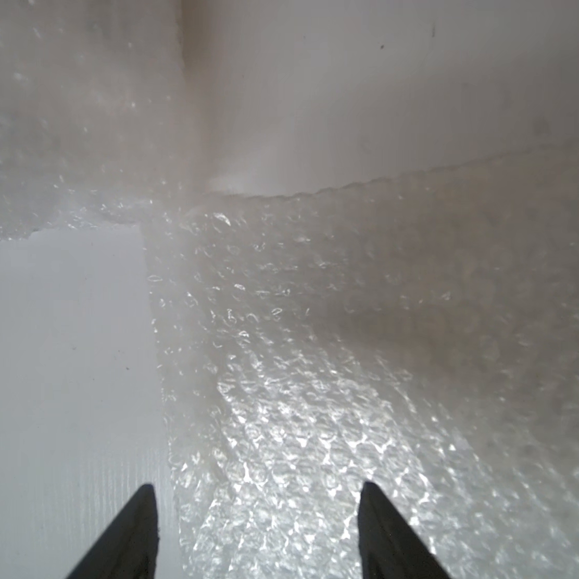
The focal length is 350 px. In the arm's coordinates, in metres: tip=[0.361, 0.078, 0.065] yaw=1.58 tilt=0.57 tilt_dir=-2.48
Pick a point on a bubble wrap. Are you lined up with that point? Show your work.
Bubble wrap: pixel (471, 335)
Where the gripper would land: (299, 435)
Error right in the picture: about 0.061 m
Error up in the picture: about 0.041 m
Picture right, in the arm's axes = (cos(yaw), sin(yaw)) = (cos(1.58), sin(1.58)) = (-0.009, 1.000)
Picture up, in the arm's axes = (-sin(yaw), cos(yaw)) = (-1.000, -0.009)
Move = error right * picture right + error up * picture up = 0.061 * (-0.009, 1.000) + 0.041 * (-1.000, -0.009) = (-0.042, 0.061) m
New position = tip + move = (0.361, 0.078) + (-0.042, 0.061) = (0.319, 0.139) m
Distance to move = sqrt((-0.042)^2 + 0.061^2) = 0.074 m
Lined up (within 0.02 m)? 0.074 >= 0.02, so no
